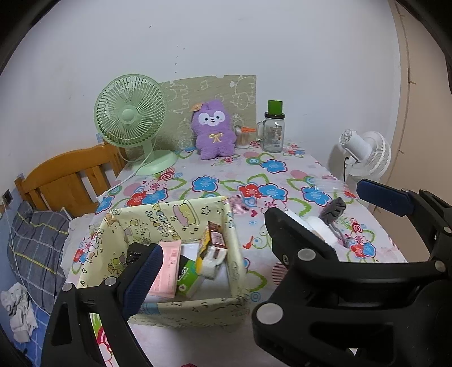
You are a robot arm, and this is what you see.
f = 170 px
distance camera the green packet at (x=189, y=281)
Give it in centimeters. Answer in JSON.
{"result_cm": 20.7}
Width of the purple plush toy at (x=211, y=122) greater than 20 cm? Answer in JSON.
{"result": false}
